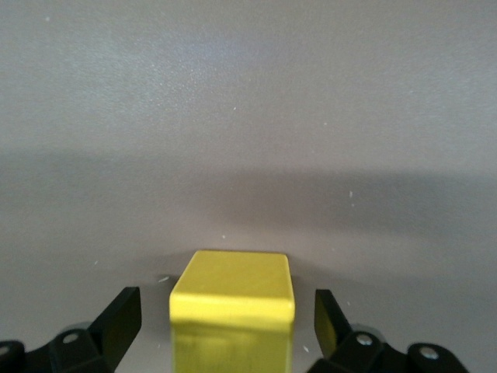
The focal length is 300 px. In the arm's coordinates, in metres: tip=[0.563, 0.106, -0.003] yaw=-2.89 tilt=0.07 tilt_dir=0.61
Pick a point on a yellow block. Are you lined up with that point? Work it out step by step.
Yellow block: pixel (233, 286)
Where the gripper would land: (230, 297)
Gap right in the image: about 0.006 m
Gap up in the image: about 0.025 m
Image right, in the arm's axes = (cos(yaw), sin(yaw)) = (cos(-2.89), sin(-2.89)) = (-0.969, -0.249)
Image up, in the arm's axes = (-sin(yaw), cos(yaw)) = (0.249, -0.969)
Move = gap right * image right + gap up * image up = 0.006 * (-0.969, -0.249) + 0.025 * (0.249, -0.969) = (0.000, -0.026) m
New position = tip + move = (0.563, 0.106) + (0.000, -0.026) = (0.563, 0.080) m
Length of the move = sqrt(0.000^2 + (-0.026)^2) = 0.026 m
Lined up (within 0.02 m)? 0.026 >= 0.02, so no
